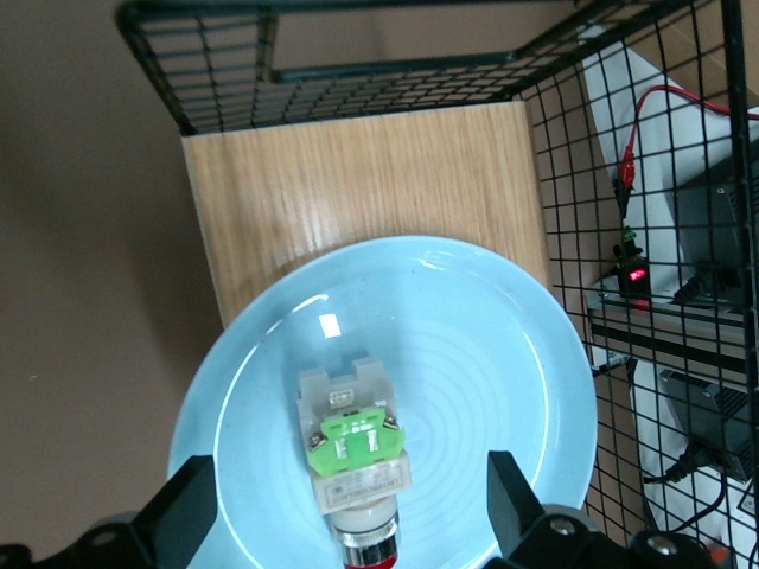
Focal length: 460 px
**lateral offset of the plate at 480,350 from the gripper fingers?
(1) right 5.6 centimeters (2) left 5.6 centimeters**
1

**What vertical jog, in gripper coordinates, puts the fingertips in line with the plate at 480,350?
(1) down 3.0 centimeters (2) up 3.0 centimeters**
2

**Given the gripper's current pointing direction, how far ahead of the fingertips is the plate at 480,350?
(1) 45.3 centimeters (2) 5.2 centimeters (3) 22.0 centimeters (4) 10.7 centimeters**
2

